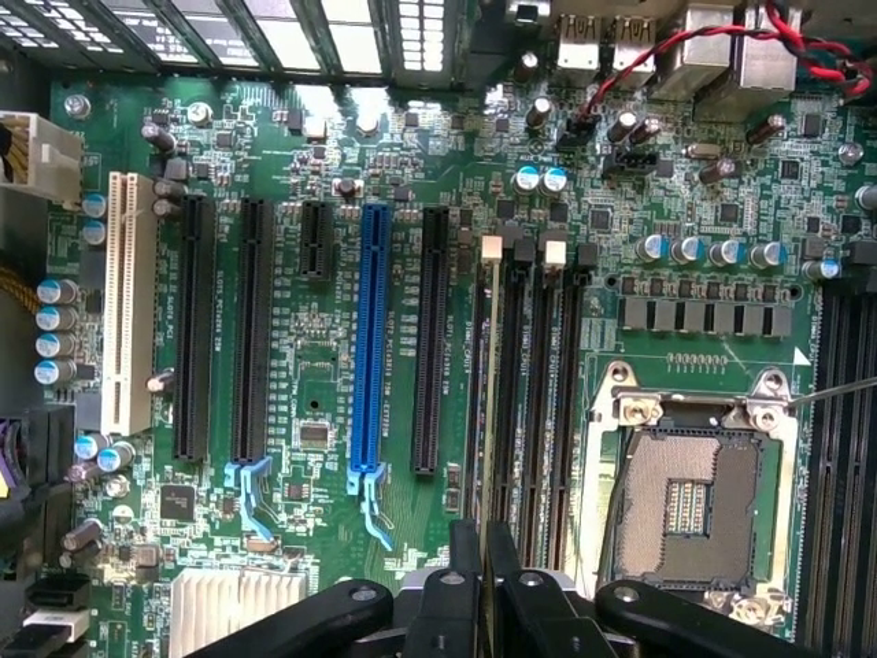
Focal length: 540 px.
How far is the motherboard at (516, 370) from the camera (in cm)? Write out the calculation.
Physical size ≈ 27.2 cm
Opposite edges: (38, 367), (814, 373)
Apparent size = sqrt((814 - 38)^2 + (373 - 367)^2) = 776 px
Depth = focal length * physical size / apparent size = 540 * 27.2 / 776 = 18.9 cm
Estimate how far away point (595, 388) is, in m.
0.19
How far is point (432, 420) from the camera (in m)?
0.19
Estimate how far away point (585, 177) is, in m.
0.19
